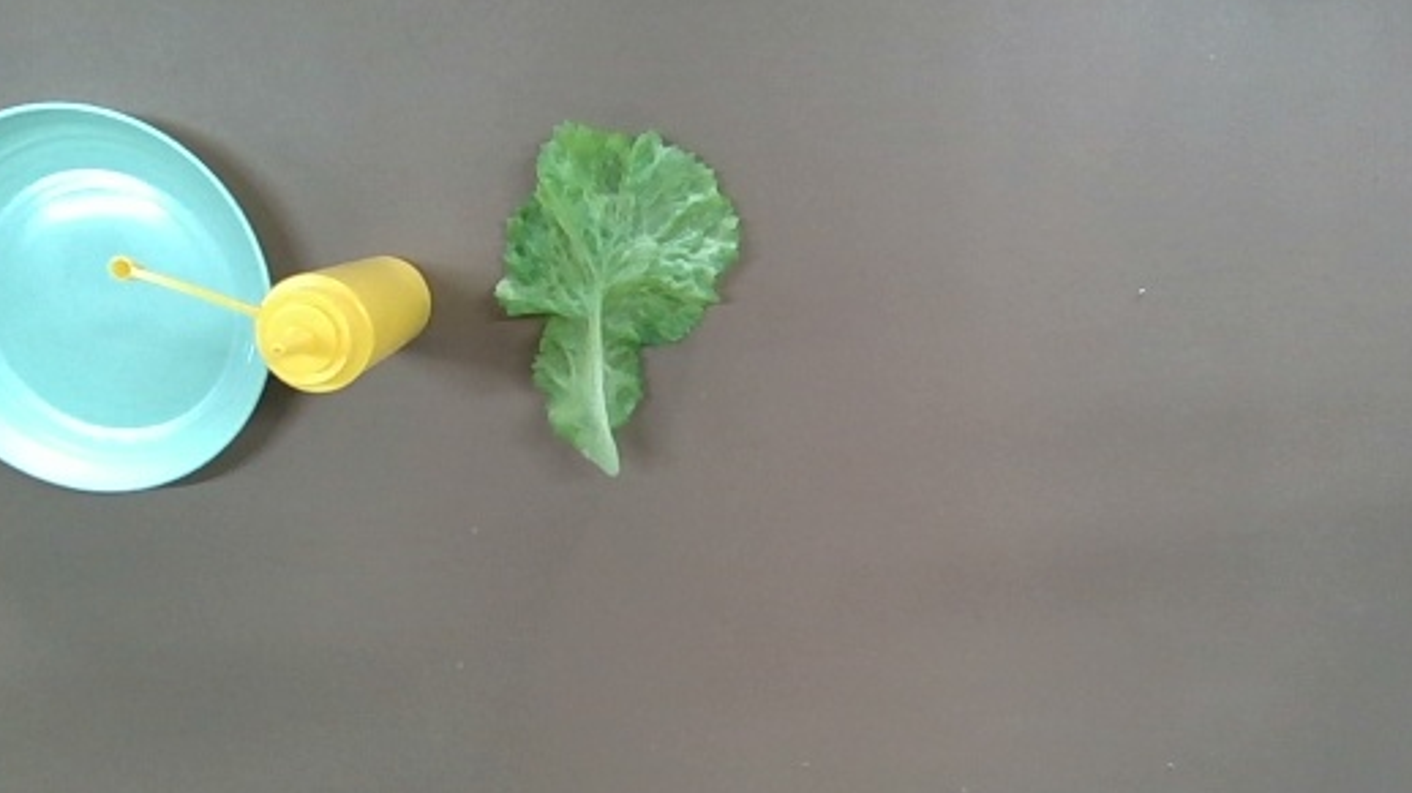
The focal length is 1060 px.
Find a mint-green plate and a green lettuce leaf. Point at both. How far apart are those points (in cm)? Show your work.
Mint-green plate: at (104, 385), depth ≈ 57.0 cm
Green lettuce leaf: at (620, 252), depth ≈ 53.5 cm
Gap across the image ≈ 28.9 cm
Depth gap = 57.0 - 53.5 = 3.5 cm
Total distance = √(gap across the image² + depth gap²) = √(28.9² + 3.5²) = 29.1 cm
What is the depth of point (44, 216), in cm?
54.7
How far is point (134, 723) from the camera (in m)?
0.629
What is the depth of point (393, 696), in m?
0.621
